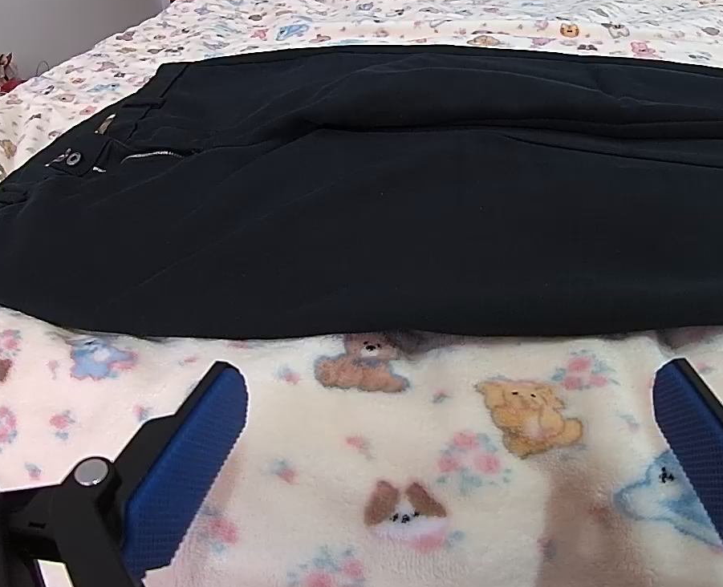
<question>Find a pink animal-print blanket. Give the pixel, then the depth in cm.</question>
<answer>(x=454, y=508), 12.6 cm</answer>
